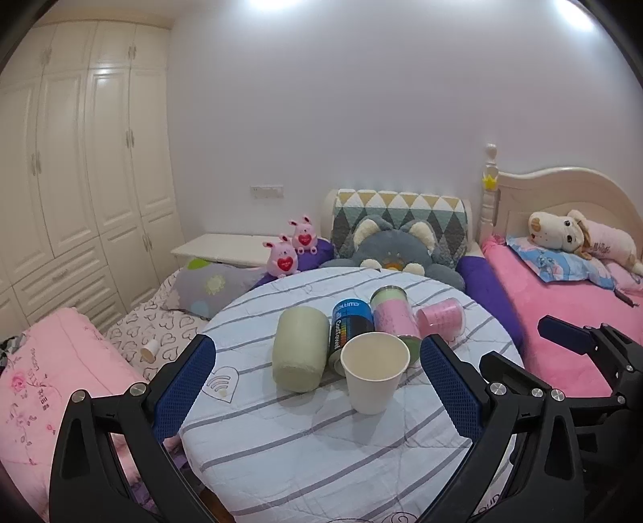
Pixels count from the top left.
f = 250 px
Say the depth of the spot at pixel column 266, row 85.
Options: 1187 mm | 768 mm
1187 mm
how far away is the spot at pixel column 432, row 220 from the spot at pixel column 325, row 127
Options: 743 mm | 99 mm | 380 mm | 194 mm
743 mm
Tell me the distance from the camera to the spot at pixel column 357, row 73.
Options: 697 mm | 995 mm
995 mm
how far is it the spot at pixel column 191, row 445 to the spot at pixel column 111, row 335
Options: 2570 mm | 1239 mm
1239 mm
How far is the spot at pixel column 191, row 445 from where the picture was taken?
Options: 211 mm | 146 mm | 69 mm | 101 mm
211 mm
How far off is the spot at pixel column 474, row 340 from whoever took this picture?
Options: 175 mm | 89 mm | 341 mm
341 mm
